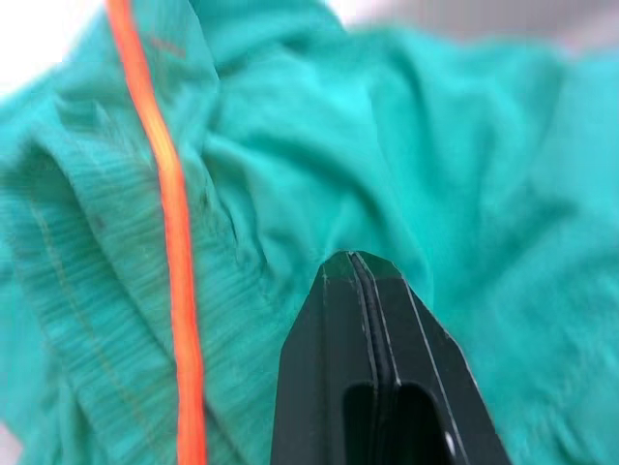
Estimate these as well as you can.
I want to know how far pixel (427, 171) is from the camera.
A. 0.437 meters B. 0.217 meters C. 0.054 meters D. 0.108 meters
D

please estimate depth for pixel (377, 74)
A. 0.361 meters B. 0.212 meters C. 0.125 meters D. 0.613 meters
C

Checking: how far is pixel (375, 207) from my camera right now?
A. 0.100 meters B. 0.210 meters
A

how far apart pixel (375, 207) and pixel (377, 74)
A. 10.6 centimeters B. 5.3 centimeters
B

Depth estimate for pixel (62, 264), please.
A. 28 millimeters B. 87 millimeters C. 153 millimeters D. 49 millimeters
B

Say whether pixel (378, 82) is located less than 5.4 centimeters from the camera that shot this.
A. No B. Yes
A

